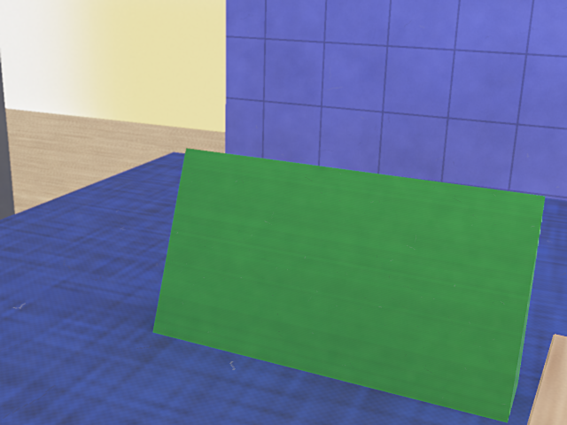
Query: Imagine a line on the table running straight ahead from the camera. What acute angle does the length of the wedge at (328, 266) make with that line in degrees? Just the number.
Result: 66
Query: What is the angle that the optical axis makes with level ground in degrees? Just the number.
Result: 18
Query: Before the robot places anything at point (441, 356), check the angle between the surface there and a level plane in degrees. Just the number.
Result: 69
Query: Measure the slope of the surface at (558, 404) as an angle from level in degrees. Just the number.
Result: 0
